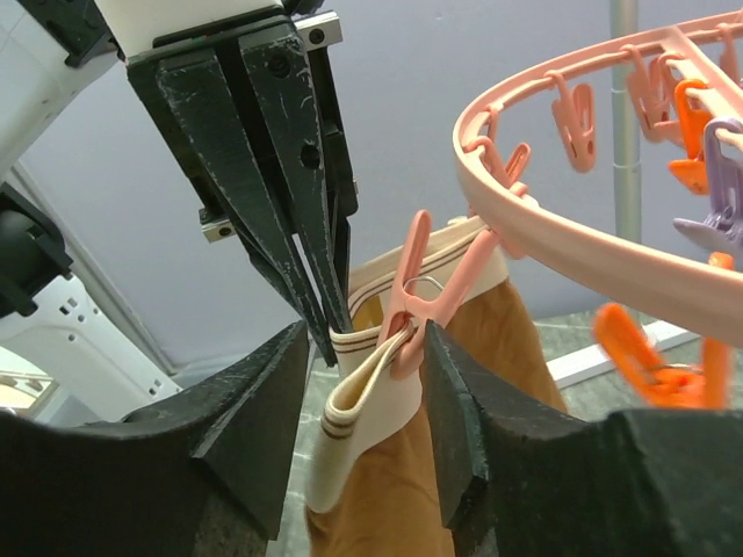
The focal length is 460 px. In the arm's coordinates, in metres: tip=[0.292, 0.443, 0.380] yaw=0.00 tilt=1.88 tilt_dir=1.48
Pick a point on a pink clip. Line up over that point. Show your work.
Pink clip: at (406, 306)
Going straight down, the gripper lands at: (388, 396)
Error right in the image ~ 0.013 m
Error up in the image ~ 0.021 m
Image right, in the arm's axes = (cos(yaw), sin(yaw)) = (cos(0.00), sin(0.00)) = (1.000, 0.000)
Image up, in the arm's axes = (-sin(yaw), cos(yaw)) = (0.000, 1.000)
Move = error right * image right + error up * image up = 0.013 * (1.000, 0.000) + 0.021 * (0.000, 1.000) = (0.013, 0.021) m
New position = tip + move = (0.292, 0.443) + (0.013, 0.021) = (0.305, 0.464) m
Length of the move = sqrt(0.013**2 + 0.021**2) = 0.025 m
Lined up before the move (within 0.02 m)? 0.025 >= 0.02, so no
